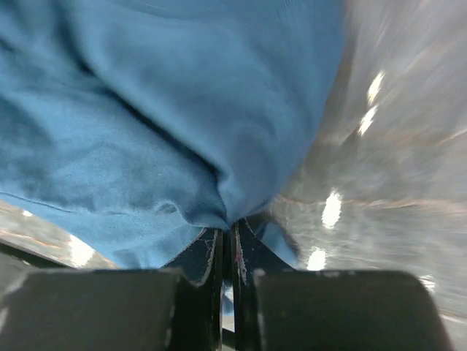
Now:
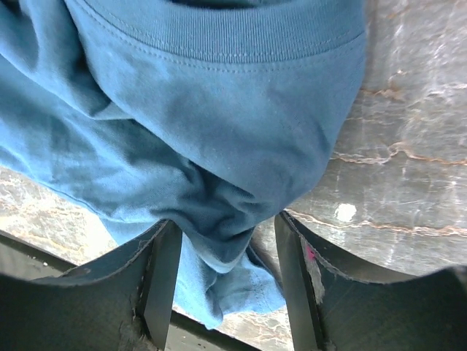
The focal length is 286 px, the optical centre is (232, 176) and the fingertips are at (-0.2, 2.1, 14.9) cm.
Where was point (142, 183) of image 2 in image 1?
[121, 166]
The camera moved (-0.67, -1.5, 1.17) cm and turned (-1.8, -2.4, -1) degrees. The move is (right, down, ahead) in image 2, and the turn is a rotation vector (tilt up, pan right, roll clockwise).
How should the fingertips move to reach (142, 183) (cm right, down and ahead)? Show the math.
In image 1: (121, 166)
Lens distortion: small
With the camera's turn undone = (121, 166) rotated by (1.8, 2.4, 1) degrees = (135, 155)
Disparity in y = 155 - 183 = -28 px
Pixels from centre = 155 - 176 = -21 px
Depth = (focal length · move down - pixels from centre · move ahead) / disparity = (286 · (-1.5) - (-21) · 1.17) / (-28) = (-429 - (-24.57)) / (-28) = -404.43 / (-28) = 14.4 cm
Right of the camera = (x - centre x) · depth / focal length = (142 - 232) · 14.4 / 286 = -4.5 cm
Down from the camera = (y - centre y) · depth / focal length = (183 - 176) · 14.4 / 286 = 0.4 cm
Offset = (right, down, depth) - fingertips = (-4.5, 0.4, 14.4) - (-0.2, 2.1, 14.9) = (-4.3, -1.7, -0.5) cm
Between the fingers? maybe
